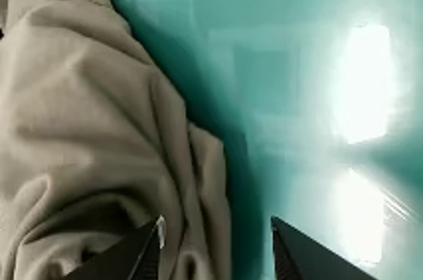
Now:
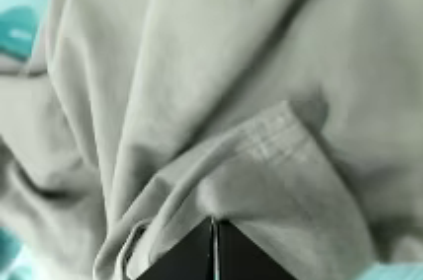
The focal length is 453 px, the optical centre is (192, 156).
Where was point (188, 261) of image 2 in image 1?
on the gripper
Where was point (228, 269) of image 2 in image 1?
on the gripper
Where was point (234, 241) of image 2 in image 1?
on the gripper
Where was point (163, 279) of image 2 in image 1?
on the gripper
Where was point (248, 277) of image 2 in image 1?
on the gripper
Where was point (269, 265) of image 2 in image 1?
on the gripper
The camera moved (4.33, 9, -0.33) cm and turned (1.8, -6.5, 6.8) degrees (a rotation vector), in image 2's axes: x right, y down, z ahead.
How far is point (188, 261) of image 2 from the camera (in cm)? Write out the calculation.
Match in image 1: it moves with the camera, so can't triangulate
Depth ≈ 14.9 cm
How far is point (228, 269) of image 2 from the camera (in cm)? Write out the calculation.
Match in image 1: it moves with the camera, so can't triangulate
Depth ≈ 14.6 cm
